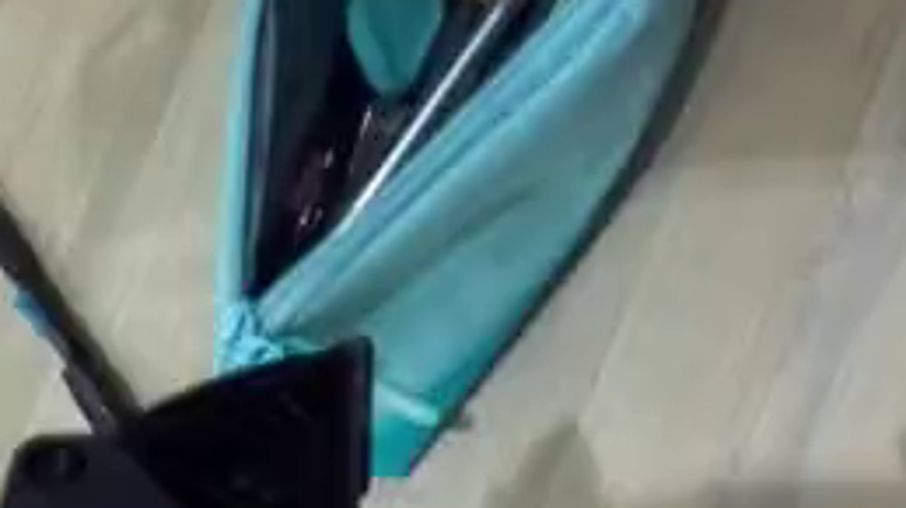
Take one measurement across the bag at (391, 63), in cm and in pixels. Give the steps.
Real size: about 12.0 cm
Endpoints: (248, 1), (630, 167)
Size in pixels = sqrt((630 - 248)^2 + (167 - 1)^2) = 417 px
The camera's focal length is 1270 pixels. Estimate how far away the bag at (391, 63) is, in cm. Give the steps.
Depth = focal length * real size / size in pixels = 1270 * 12.0 / 417 = 36.5 cm
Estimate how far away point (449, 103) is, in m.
0.391
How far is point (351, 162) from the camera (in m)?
0.401
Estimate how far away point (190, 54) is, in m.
0.468
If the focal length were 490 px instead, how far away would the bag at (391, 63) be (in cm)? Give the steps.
Depth = focal length * real size / size in pixels = 490 * 12.0 / 417 = 14.1 cm
